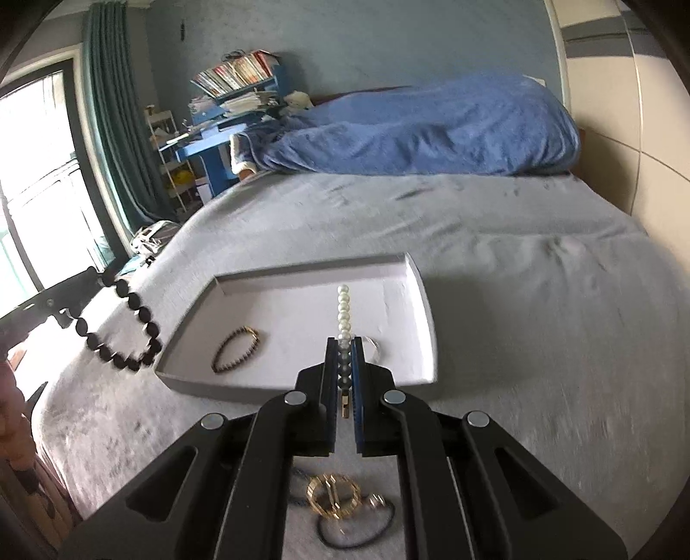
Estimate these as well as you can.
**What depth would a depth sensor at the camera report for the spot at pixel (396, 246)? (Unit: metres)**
The scene depth at the spot at pixel (396, 246) is 0.435m.

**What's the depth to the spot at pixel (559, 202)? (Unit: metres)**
The photo places the spot at pixel (559, 202) at a depth of 0.489m.

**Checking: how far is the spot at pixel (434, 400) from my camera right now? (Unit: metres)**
The range from the camera to the spot at pixel (434, 400) is 0.206m.

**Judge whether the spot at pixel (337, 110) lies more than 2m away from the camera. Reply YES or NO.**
NO

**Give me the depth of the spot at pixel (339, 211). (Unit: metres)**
The distance between the lens and the spot at pixel (339, 211) is 0.589m.

